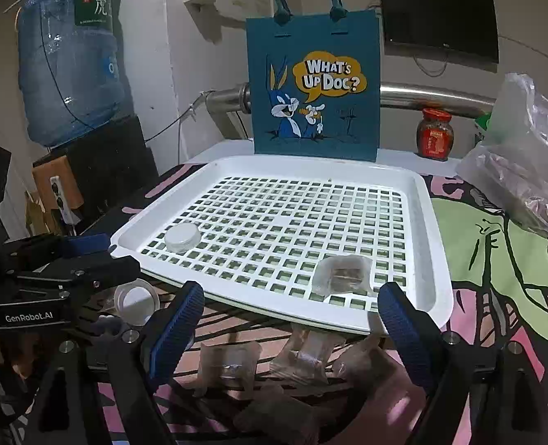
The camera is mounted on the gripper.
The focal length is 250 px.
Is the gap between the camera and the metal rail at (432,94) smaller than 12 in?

no

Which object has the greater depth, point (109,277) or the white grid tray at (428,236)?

Between point (109,277) and the white grid tray at (428,236), the one lying at greater depth is the white grid tray at (428,236).

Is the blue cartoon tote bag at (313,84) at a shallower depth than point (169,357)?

no

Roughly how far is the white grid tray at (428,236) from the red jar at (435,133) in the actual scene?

Going straight from the white grid tray at (428,236) to the red jar at (435,133) covers 0.339 m.

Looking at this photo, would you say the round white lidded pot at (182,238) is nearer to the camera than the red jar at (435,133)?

yes

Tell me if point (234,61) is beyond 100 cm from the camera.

no

